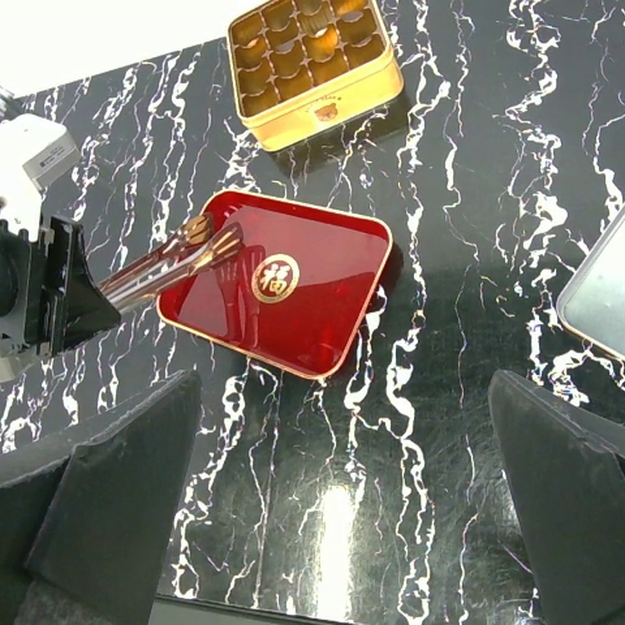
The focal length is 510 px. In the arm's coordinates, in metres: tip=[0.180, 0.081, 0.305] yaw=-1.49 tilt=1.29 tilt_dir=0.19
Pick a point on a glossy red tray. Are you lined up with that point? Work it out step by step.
Glossy red tray: pixel (287, 302)
Where the gripper would land if lowered straight down: (482, 476)
Offset right in the image ≈ -0.176 m
Offset up in the image ≈ 0.177 m
Image right, in the arm's axes = (cos(yaw), sin(yaw)) = (cos(-1.49), sin(-1.49)) = (0.081, -0.997)
Image up, in the arm's axes = (-sin(yaw), cos(yaw)) = (0.997, 0.081)
Move = offset right * image right + offset up * image up = -0.176 * (0.081, -0.997) + 0.177 * (0.997, 0.081) = (0.162, 0.190) m
New position = tip + move = (0.180, 0.081) + (0.162, 0.190) = (0.342, 0.271) m
Length of the move = sqrt(0.162^2 + 0.190^2) = 0.250 m
Lined up (within 0.02 m)? 0.250 >= 0.02, so no
